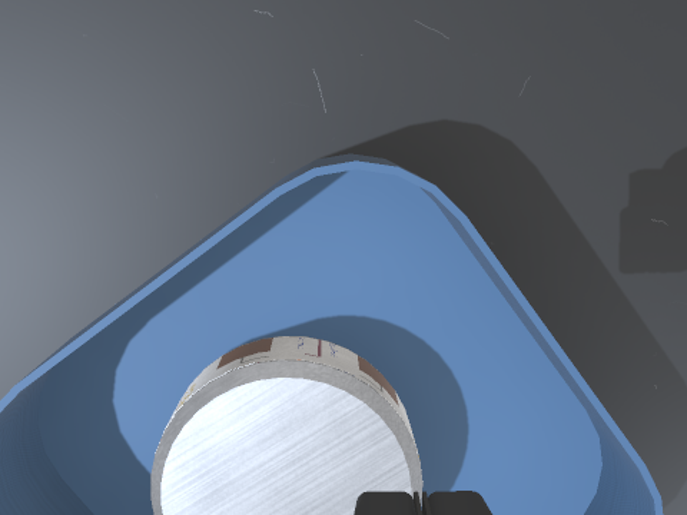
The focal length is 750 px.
Need depth of the can at <284, 435> from the camera. -> 22.8 cm.
So how far away from us is the tray at <348, 293> in this picture? -> 25.7 cm.
how far is it the tray at <348, 293> to the point at <215, 391> -> 5.7 cm.
How much distance lies between the point at <291, 272> and the can at <284, 435>, point to point? -> 5.6 cm.
I want to know how far the point at <215, 391> is from the camera. -> 22.7 cm.
What's the camera depth reading for the point at <136, 99>? -> 24.7 cm.
